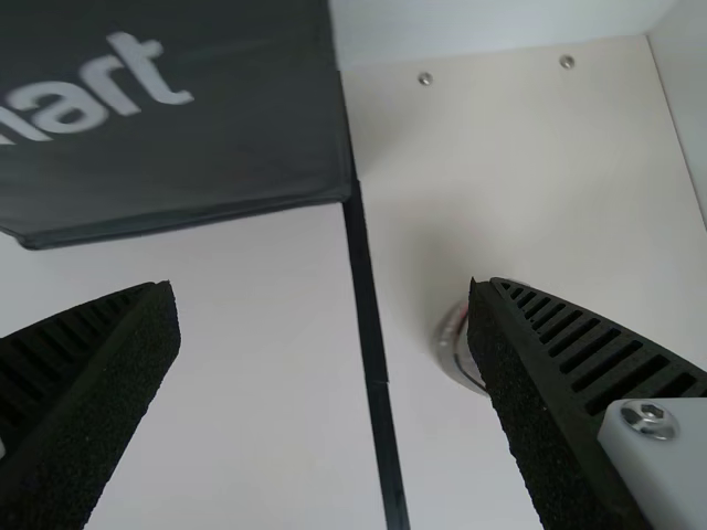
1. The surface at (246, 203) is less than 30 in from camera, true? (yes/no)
Yes
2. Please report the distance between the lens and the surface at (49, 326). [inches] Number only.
3.5
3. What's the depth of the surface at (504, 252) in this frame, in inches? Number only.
14.9
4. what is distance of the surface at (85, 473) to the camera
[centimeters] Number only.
7.4
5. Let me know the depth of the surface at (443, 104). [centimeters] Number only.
41.0
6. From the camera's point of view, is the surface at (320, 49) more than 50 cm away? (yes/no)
No
